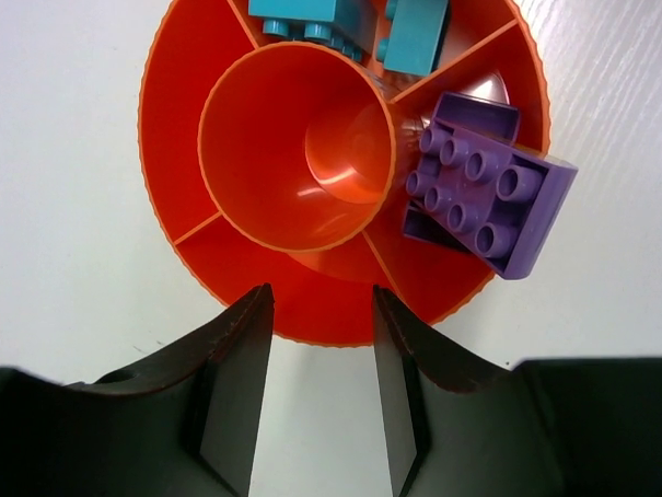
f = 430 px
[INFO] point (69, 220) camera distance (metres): 0.312
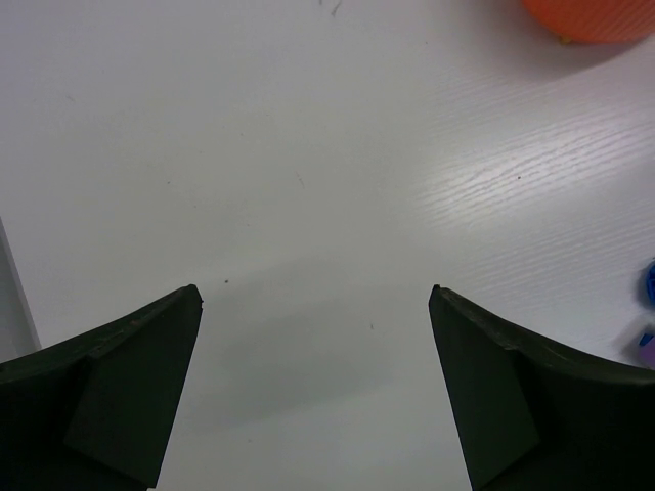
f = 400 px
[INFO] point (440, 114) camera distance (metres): 0.315
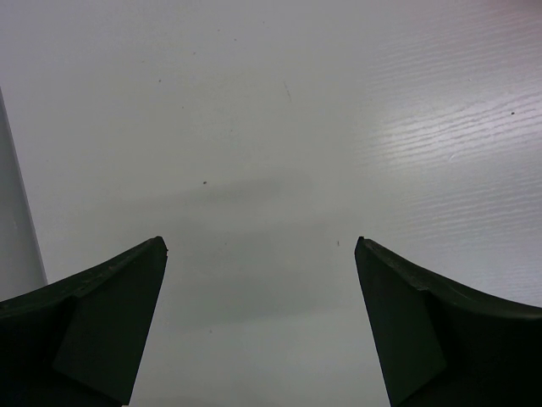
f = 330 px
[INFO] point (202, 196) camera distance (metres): 0.301
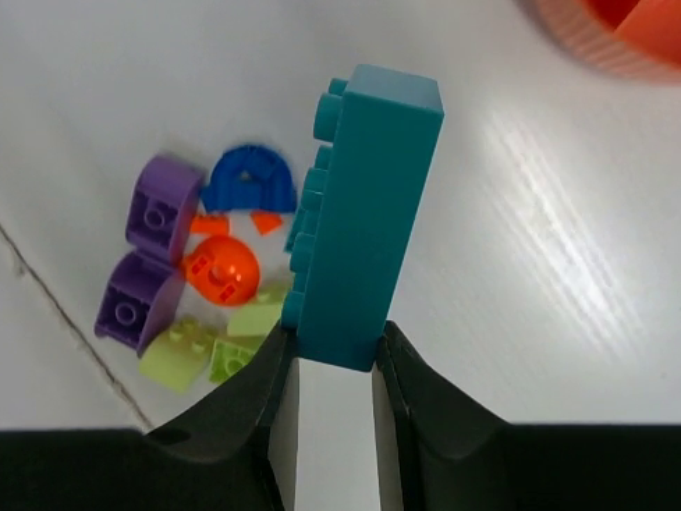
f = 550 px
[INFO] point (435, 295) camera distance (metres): 0.329
